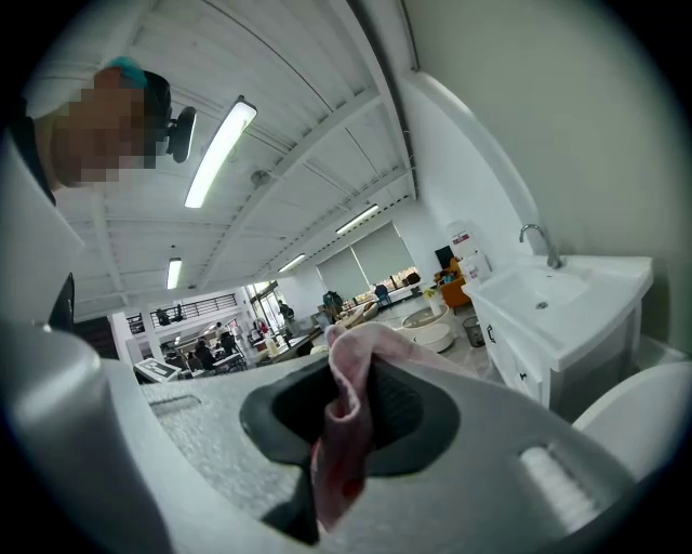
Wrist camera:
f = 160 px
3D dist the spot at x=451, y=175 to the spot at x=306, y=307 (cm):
689.1
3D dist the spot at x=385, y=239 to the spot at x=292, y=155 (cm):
421.8
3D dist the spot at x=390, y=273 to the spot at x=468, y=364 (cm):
435.0
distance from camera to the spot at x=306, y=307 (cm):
708.3
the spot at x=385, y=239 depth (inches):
213.3
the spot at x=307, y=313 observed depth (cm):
710.7
